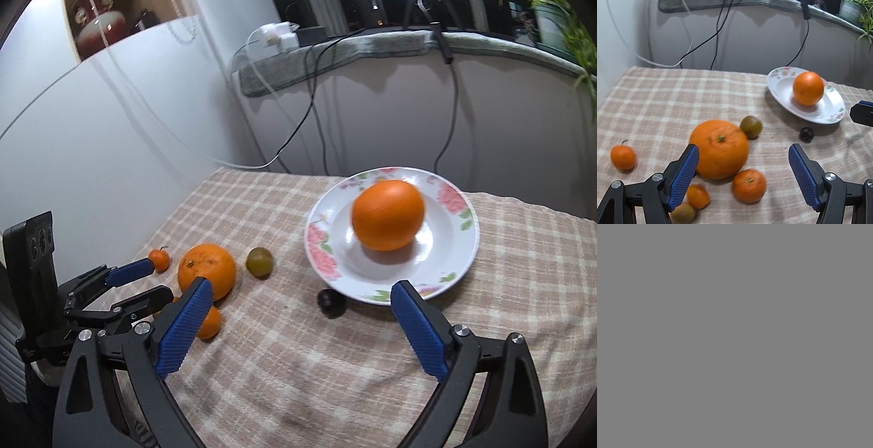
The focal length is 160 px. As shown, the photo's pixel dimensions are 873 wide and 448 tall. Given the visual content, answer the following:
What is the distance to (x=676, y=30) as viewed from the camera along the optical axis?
0.414m

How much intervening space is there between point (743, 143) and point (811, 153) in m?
0.127

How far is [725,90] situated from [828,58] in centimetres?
45.6

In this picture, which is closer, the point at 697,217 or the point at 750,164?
the point at 697,217

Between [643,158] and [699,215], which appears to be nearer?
[699,215]

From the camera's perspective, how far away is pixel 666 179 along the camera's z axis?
0.075m

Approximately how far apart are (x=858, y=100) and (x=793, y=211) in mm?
393

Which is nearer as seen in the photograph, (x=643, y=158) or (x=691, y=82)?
(x=643, y=158)

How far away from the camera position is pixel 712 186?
0.171 m

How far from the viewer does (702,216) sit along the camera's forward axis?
5.57 inches

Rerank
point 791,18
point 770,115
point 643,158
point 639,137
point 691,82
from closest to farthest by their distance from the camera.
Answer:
point 643,158
point 639,137
point 770,115
point 691,82
point 791,18

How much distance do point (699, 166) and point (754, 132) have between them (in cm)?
9.5

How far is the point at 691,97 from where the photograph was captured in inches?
10.91

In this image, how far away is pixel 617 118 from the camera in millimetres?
216

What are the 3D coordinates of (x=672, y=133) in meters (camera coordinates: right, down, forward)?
(-0.093, 0.033, 0.218)

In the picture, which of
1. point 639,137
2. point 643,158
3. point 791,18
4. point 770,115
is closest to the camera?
point 643,158

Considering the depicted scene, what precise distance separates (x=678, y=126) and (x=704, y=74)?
0.151m

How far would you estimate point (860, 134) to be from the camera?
0.255m

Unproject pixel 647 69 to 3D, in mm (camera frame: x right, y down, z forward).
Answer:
(-217, -102, 326)

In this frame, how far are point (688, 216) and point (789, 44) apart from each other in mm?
524

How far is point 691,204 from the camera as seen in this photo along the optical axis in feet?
0.458

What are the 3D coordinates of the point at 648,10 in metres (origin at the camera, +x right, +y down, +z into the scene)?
(-0.274, -0.308, 0.344)

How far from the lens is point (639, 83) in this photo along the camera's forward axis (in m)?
0.287
